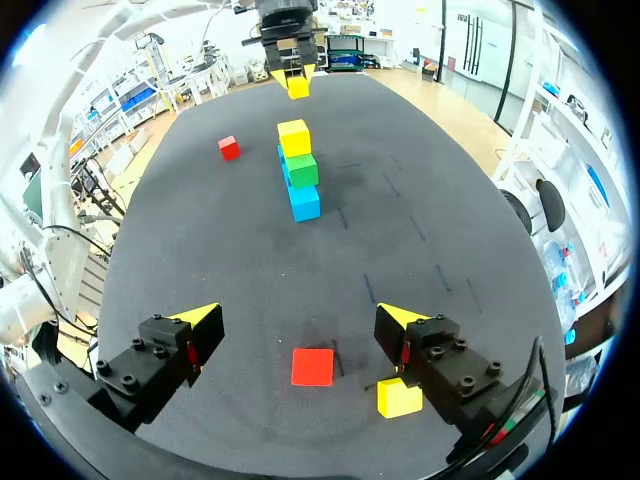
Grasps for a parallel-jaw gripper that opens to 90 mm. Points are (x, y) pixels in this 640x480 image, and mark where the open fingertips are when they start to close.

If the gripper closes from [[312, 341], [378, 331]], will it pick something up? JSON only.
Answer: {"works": false, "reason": "finger_hits_object"}

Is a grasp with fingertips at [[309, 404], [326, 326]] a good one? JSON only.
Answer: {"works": true}

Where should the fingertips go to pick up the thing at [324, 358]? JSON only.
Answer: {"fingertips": [[285, 365], [344, 365]]}

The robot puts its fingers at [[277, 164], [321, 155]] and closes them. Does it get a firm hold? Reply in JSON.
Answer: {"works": true}

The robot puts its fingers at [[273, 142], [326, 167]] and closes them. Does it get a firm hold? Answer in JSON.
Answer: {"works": true}

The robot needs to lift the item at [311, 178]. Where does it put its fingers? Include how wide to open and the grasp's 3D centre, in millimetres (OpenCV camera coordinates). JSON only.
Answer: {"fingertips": [[271, 161], [325, 153]], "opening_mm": 60, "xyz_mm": [-10, -83, 220]}

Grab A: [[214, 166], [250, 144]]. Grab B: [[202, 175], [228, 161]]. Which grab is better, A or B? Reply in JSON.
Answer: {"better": "A", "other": "misses"}

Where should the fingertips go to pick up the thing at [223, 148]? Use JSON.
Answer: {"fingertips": [[217, 157], [243, 146]]}

